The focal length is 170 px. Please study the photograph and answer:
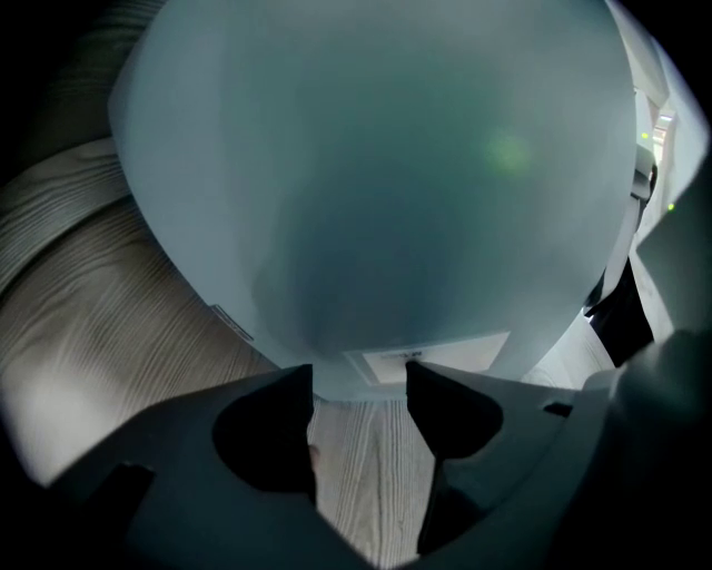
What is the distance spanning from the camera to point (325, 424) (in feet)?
0.555

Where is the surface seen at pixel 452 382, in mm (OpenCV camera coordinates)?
(38, 41, 57)

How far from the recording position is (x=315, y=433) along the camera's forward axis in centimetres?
16.2

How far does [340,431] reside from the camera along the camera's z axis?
16.0cm

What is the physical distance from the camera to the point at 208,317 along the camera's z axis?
132 mm

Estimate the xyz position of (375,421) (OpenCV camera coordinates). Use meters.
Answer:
(0.019, 0.162, 0.162)

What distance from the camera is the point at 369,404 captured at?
179mm

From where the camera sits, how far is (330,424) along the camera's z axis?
0.168 m

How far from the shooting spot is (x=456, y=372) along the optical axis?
6.5 cm

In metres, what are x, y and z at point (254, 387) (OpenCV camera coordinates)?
(-0.038, 0.039, 0.050)

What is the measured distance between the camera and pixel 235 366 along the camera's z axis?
0.149 m

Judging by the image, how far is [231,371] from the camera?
0.144m
